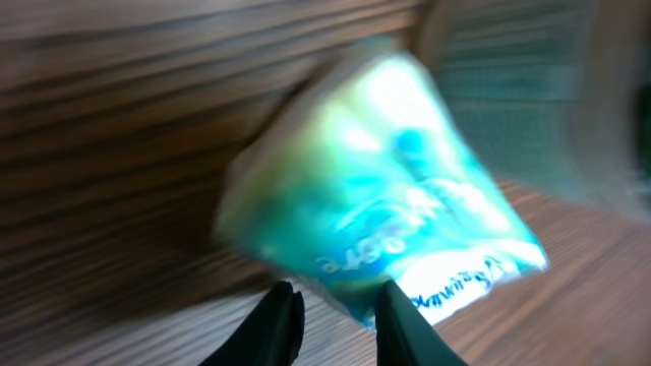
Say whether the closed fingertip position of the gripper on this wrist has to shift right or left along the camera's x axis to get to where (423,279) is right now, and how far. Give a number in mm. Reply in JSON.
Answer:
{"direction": "right", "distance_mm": 29}

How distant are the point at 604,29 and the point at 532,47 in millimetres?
11

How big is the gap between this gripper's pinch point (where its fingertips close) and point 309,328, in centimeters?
2.4

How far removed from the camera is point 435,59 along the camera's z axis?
0.280 feet

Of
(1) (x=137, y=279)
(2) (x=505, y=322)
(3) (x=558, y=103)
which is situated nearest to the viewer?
(3) (x=558, y=103)

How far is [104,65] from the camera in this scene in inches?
2.82

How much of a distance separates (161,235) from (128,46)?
46 mm

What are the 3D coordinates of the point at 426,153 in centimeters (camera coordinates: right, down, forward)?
(2.9, -0.9, 9.4)

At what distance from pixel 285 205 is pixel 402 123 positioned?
39 millimetres

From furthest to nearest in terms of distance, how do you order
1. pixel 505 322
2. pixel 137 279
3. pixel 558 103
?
pixel 505 322, pixel 137 279, pixel 558 103

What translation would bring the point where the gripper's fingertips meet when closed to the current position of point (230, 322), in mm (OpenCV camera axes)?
(-28, 9, 5)

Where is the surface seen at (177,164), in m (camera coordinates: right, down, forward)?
(-0.037, -0.005, 0.083)

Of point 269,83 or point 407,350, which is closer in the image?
point 407,350

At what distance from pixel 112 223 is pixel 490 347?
0.171 m

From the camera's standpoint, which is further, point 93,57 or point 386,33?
point 386,33

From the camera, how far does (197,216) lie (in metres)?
0.088

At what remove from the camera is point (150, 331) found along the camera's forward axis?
0.091 metres

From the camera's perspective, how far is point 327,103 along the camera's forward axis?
0.088 metres

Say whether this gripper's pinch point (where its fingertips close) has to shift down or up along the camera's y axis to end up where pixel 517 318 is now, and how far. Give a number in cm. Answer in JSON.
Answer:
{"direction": "down", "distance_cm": 3.4}

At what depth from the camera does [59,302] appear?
0.080 m

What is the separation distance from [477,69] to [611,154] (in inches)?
1.22

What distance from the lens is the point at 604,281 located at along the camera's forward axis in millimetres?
193

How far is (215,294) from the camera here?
96 mm

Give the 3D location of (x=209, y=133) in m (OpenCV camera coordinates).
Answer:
(-0.030, -0.013, 0.084)

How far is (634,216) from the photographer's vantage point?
0.063 m

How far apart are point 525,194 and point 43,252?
16.5 cm
